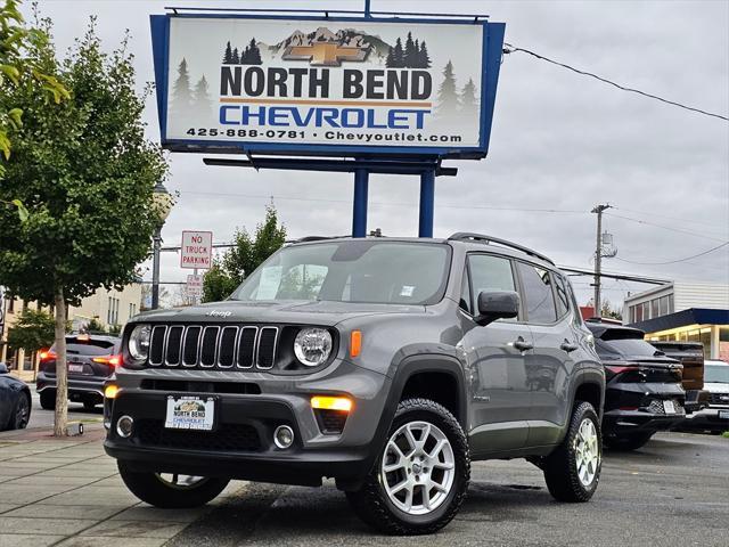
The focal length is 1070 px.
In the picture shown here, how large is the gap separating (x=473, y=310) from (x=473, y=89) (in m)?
14.5

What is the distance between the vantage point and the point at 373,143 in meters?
21.0

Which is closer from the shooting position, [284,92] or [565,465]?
[565,465]

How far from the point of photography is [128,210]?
1352 centimetres

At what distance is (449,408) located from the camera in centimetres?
688

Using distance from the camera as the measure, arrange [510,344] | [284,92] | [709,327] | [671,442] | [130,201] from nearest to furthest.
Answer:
[510,344] < [130,201] < [671,442] < [284,92] < [709,327]

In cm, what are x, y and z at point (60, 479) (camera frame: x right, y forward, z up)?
(-254, 891, -172)

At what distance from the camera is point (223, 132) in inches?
840

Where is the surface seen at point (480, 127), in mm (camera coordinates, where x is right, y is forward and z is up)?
(2297, 21172, 2908)

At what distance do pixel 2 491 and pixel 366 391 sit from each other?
11.3ft

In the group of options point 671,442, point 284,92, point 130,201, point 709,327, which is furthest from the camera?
point 709,327

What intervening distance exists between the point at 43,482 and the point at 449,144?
1387 cm

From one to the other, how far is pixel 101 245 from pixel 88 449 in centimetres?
267

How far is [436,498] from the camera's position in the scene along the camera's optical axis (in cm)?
646

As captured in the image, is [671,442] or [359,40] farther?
[359,40]

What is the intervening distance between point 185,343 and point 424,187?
50.8 ft

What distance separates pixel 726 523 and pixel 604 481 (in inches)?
117

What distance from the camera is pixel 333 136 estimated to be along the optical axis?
21.0 metres

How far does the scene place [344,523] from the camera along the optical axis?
675 centimetres

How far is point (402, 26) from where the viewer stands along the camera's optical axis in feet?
70.3

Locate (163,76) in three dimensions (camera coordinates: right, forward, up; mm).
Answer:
(-4127, 21875, 4033)

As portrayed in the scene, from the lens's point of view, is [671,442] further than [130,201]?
Yes

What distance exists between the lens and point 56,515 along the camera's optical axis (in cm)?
676
